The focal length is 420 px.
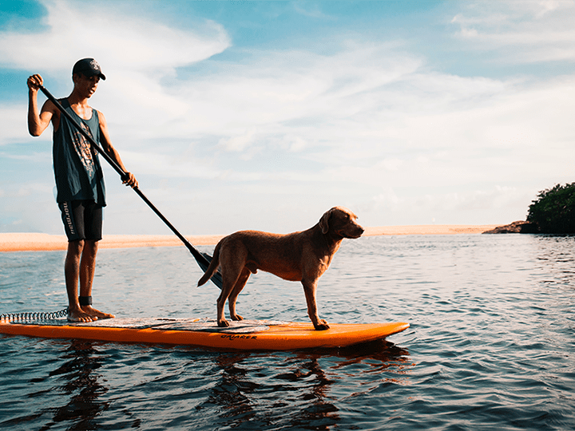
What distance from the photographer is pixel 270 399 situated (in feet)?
12.9

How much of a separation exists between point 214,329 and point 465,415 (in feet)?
11.3

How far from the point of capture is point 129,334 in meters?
6.16

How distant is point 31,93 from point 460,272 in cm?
1511

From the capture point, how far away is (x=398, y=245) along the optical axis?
43116mm

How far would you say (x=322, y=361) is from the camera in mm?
5131

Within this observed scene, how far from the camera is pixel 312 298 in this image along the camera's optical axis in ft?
19.0

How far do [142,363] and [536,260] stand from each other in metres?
20.1

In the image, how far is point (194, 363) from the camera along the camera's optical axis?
5.17 metres

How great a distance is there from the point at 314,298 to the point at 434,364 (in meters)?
1.66

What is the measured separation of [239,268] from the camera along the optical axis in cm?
596

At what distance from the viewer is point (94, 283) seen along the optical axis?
1546 cm

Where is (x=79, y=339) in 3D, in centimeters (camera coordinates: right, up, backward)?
(-327, -195, -638)

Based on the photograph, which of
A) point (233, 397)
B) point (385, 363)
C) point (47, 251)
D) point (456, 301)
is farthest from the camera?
point (47, 251)

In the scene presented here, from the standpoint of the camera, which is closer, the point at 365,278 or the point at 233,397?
the point at 233,397

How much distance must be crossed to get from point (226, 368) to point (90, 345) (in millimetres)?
2438

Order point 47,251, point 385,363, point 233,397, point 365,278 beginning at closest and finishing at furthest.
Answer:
point 233,397 → point 385,363 → point 365,278 → point 47,251

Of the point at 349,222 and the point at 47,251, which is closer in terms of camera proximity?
the point at 349,222

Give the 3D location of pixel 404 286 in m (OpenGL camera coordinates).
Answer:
(3.45, -2.11, -12.88)

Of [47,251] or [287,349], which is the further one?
[47,251]

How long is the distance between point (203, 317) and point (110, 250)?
44.0 metres

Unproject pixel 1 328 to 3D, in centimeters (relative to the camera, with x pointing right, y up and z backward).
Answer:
(-492, -195, -690)

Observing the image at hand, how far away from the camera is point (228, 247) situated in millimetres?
6032
